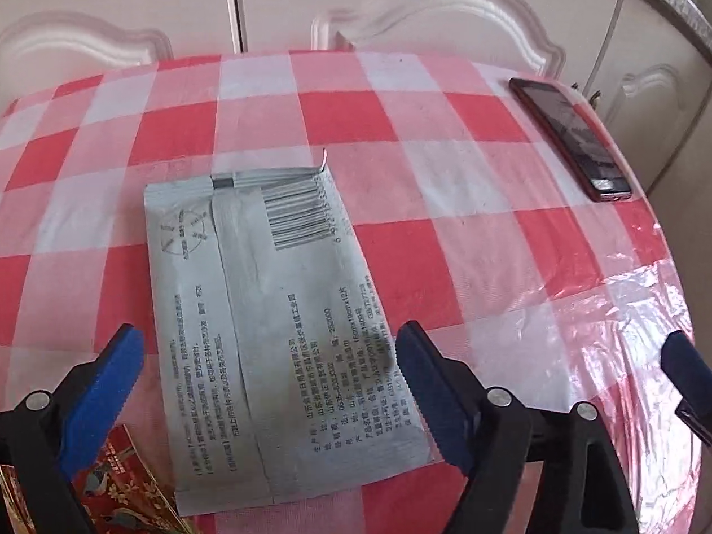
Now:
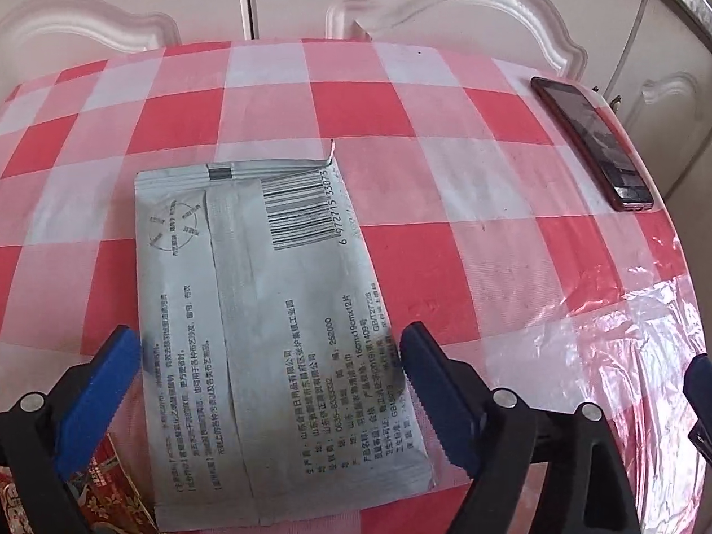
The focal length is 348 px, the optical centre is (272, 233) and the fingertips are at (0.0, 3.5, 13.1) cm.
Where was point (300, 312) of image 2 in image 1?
[301, 305]
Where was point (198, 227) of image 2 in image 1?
[206, 232]
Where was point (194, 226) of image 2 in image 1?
[202, 231]
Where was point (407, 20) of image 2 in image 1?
[388, 29]
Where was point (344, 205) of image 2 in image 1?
[337, 207]
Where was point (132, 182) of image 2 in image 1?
[141, 193]
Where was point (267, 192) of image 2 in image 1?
[267, 198]
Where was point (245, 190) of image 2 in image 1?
[247, 197]
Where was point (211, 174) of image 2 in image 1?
[214, 184]
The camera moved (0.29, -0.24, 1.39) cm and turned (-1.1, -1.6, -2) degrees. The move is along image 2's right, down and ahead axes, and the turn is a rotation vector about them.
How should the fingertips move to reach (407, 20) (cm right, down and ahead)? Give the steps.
Same point in image 1: (388, 29)
Lens distortion: too large to triangulate
Estimated depth ~ 23.2 cm
Right of the camera ~ 11.1 cm
Down from the camera ~ -17.6 cm
From the fingertips = (right, down, depth) - fingertips = (11.1, -17.6, 23.2) - (0.0, 3.5, 13.1) = (11.1, -21.1, 10.1) cm
Between the fingers? no
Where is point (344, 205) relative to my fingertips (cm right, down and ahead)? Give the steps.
Same point in image 1: (337, 207)
Lens distortion: small
Without the rotation = (337, 207) rotated by (1.1, 1.6, 2) degrees = (348, 203)
Parallax in x = 348 - 344 = 4 px, too small to triangulate
Estimated depth ~ 13.7 cm
Right of the camera = (x - centre x) * depth / focal length = (344 - 272) * 13.7 / 348 = 2.8 cm
Down from the camera = (y - centre y) * depth / focal length = (205 - 233) * 13.7 / 348 = -1.1 cm
From the fingertips = (right, down, depth) - fingertips = (2.8, -1.1, 13.7) - (0.0, 3.5, 13.1) = (2.8, -4.6, 0.6) cm
Between the fingers? no
